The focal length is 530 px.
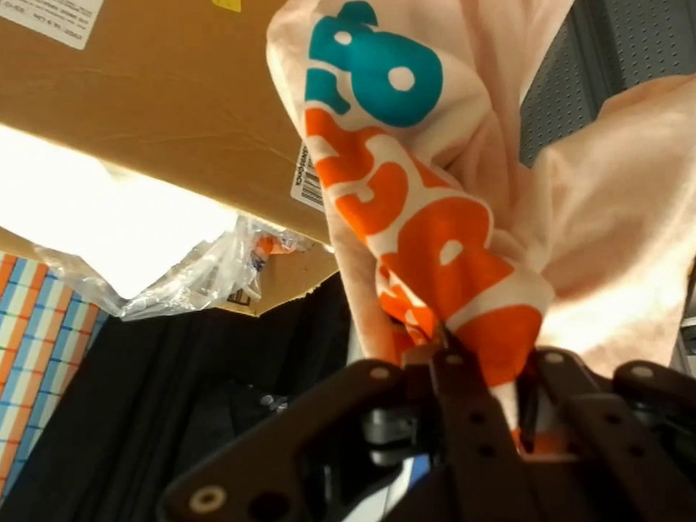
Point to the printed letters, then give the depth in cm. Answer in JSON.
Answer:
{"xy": [427, 233], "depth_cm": 14.0}

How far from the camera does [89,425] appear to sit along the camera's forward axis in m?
0.651

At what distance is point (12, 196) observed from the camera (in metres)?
0.472

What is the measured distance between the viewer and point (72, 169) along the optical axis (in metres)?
0.423

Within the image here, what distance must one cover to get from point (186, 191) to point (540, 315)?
315 millimetres

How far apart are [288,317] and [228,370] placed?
117 mm

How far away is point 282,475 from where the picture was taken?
0.090 m

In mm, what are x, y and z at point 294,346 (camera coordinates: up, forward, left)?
(-125, 778, 77)

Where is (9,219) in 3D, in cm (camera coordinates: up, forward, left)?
(3.8, 49.8, 30.4)

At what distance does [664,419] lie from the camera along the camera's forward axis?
111mm

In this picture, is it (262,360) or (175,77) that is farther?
(262,360)

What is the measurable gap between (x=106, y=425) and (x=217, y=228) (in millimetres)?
310

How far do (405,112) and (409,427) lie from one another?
9.0 centimetres

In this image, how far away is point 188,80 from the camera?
1.373ft

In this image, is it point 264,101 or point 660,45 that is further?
point 660,45

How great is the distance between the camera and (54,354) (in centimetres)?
71.8

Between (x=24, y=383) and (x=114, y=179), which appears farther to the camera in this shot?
(x=24, y=383)

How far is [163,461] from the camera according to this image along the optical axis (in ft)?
2.144
